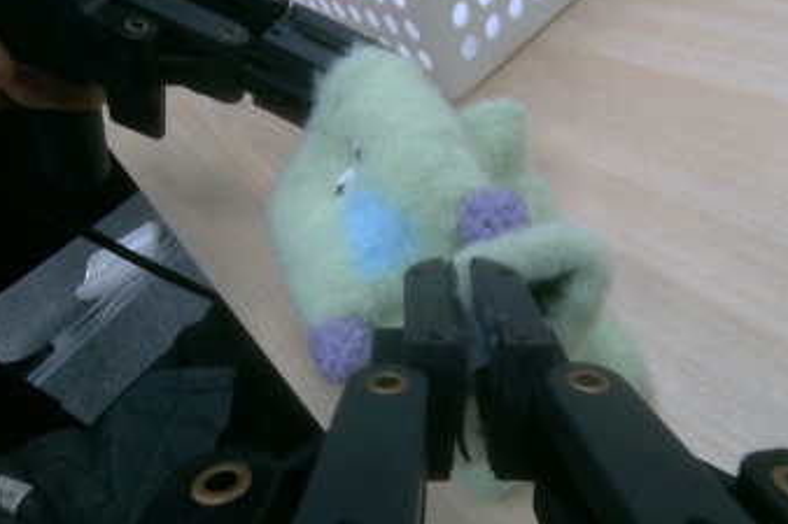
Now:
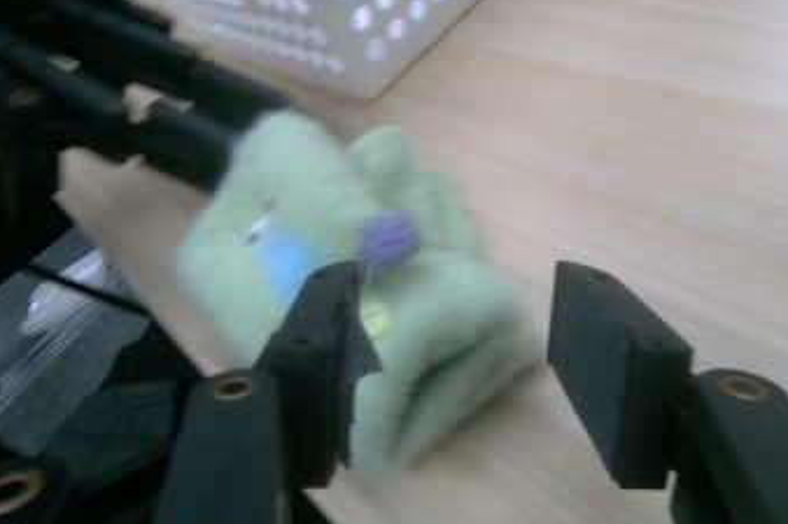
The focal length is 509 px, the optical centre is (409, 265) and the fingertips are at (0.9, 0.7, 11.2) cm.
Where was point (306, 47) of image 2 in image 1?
[398, 41]
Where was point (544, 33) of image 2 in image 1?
[649, 38]
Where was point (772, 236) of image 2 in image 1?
out of view
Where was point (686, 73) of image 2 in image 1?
out of view
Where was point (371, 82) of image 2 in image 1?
[460, 81]
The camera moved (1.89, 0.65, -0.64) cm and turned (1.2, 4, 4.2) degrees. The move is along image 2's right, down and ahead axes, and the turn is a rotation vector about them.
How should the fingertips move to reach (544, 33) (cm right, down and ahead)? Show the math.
Match in image 1: (649, 38)
Lens distortion: small
With the camera's turn undone = (649, 38) rotated by (-1.2, -4, -4.2) degrees = (589, 42)
Shift in x = 589 - 544 = 45 px
Pixels from centre = 589 - 409 = 180 px
Depth = (focal length · move right - pixels from centre · move ahead) / shift = (509 · 1.89 - 180 · (-0.64)) / 45 = (962.01 - (-115.2)) / 45 = 1077.21 / 45 = 23.9 cm
Right of the camera = (x - centre x) · depth / focal length = (544 - 409) · 23.9 / 509 = 6.3 cm
Down from the camera = (y - centre y) · depth / focal length = (33 - 265) · 23.9 / 509 = -10.9 cm
Offset = (right, down, depth) - fingertips = (6.3, -10.9, 23.9) - (0.9, 0.7, 11.2) = (5.4, -11.6, 12.7) cm
Between the fingers? no
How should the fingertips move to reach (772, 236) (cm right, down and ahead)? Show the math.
Match in image 1: out of view, so can't triangulate
Depth by eye ≈ 14.5 cm
Right of the camera ≈ 10.5 cm
Down from the camera ≈ -0.8 cm
Offset = (right, down, depth) - fingertips = (10.5, -0.8, 14.5) - (0.9, 0.7, 11.2) = (9.6, -1.5, 3.3) cm
Between the fingers? no
